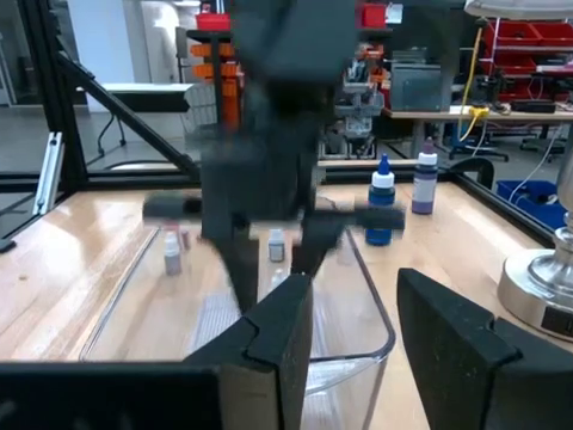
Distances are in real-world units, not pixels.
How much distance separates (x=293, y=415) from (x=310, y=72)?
15.6cm

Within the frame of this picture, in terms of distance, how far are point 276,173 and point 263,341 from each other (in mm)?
143

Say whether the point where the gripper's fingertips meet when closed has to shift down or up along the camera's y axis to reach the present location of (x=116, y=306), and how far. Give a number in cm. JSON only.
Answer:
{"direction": "down", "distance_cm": 7.1}

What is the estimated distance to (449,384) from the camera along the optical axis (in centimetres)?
7.1

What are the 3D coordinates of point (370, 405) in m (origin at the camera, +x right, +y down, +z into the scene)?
(0.061, 0.137, 0.272)

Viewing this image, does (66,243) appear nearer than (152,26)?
Yes

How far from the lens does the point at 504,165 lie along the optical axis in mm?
3394

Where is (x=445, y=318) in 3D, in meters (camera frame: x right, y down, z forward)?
(0.031, 0.020, 0.072)

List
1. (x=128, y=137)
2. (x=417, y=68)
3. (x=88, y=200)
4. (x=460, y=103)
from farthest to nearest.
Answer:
(x=128, y=137) > (x=460, y=103) > (x=417, y=68) > (x=88, y=200)

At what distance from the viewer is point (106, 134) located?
4071mm

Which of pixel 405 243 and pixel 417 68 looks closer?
pixel 405 243

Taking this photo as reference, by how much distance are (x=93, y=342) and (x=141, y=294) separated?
0.074 metres

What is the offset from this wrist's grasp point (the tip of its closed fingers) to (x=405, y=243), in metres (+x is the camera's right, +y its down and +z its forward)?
(0.140, 0.019, 0.400)

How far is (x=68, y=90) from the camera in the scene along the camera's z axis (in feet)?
2.169

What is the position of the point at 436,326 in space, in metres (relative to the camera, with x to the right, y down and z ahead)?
(0.031, 0.023, 0.076)

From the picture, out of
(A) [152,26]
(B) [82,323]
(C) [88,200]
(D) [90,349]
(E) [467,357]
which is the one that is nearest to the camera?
(E) [467,357]

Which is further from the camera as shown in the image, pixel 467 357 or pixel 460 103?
pixel 460 103

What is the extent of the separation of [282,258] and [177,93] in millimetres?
4348

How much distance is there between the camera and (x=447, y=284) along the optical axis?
0.410 metres

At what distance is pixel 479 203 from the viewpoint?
63.2cm

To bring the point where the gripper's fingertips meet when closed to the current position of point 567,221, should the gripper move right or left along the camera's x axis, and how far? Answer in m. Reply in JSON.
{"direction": "right", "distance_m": 0.243}

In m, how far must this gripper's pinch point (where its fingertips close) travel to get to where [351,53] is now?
0.126

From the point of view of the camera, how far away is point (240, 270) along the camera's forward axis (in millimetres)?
267

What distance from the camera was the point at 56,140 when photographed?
670 millimetres

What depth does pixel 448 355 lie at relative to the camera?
71 mm

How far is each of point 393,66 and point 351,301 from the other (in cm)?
209.9
